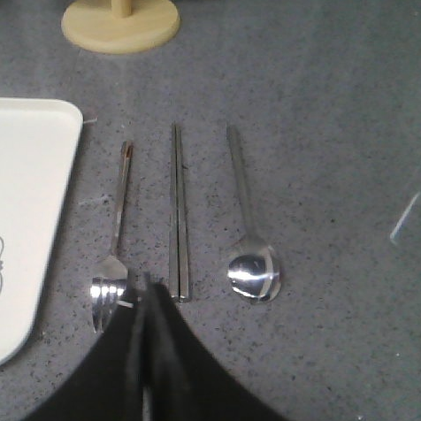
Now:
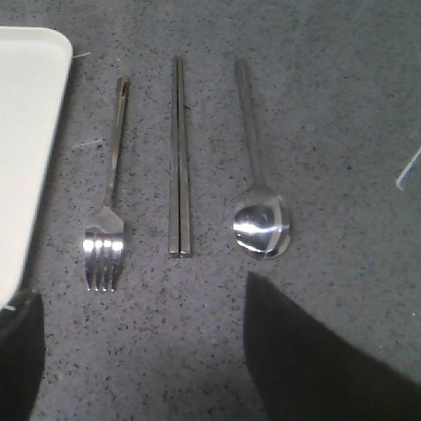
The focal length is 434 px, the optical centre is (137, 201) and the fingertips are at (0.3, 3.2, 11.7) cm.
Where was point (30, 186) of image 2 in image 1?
[42, 237]
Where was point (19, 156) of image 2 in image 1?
[33, 211]
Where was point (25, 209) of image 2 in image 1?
[37, 258]
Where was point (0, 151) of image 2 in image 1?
[16, 206]
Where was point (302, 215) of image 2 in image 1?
[291, 263]
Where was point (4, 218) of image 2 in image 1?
[19, 266]
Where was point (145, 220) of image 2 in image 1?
[147, 268]
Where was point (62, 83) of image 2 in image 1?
[73, 147]
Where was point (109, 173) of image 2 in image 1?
[114, 225]
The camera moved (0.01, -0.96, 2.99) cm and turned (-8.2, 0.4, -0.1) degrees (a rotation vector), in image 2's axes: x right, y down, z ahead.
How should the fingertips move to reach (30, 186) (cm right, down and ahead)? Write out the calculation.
Same point in image 1: (42, 237)
Lens distortion: small
Corrected for the turn = (42, 237) rotated by (8.2, -0.4, 0.1) degrees = (39, 175)
Disparity in y = 175 - 186 = -11 px
Pixels from centre = 175 - 201 = -26 px
Depth = (focal length · move down - pixels from centre · move ahead) / disparity = (434 · (-0.96) - (-26) · 2.99) / (-11) = (-416.64 - (-77.74)) / (-11) = -338.9 / (-11) = 30.8 cm
Right of the camera = (x - centre x) · depth / focal length = (30 - 137) · 30.8 / 434 = -7.6 cm
Down from the camera = (y - centre y) · depth / focal length = (186 - 201) · 30.8 / 434 = -1.1 cm
Offset = (right, down, depth) - fingertips = (-7.6, -1.1, 30.8) - (0.3, 3.2, 11.7) = (-7.9, -4.3, 19.1) cm
If I closed now, would that point be between the fingertips? no
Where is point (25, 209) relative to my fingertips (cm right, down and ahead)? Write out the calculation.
Same point in image 1: (37, 258)
Lens distortion: small, but there's too little parallax to triangulate reliably
Depth ≈ 29.2 cm
Right of the camera = (x - centre x) · depth / focal length = (25 - 137) · 29.2 / 434 = -7.5 cm
Down from the camera = (y - centre y) · depth / focal length = (209 - 201) · 29.2 / 434 = 0.5 cm
Offset = (right, down, depth) - fingertips = (-7.5, 0.5, 29.2) - (0.3, 3.2, 11.7) = (-7.8, -2.7, 17.5) cm
If I closed now, would that point be between the fingertips? no
